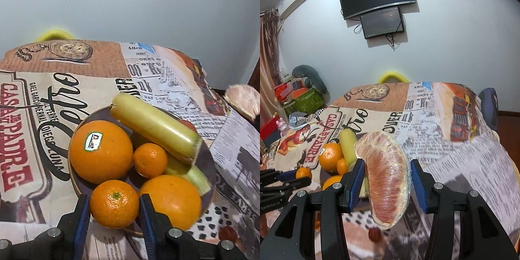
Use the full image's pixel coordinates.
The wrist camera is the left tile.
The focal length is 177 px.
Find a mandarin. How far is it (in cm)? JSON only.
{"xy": [114, 204], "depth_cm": 10.4}
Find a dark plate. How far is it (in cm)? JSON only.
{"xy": [206, 156], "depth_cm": 22.7}
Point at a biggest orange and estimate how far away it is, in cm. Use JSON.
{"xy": [101, 153], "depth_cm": 15.7}
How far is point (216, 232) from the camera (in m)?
0.175
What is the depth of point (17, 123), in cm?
23.7
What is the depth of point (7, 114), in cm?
25.3
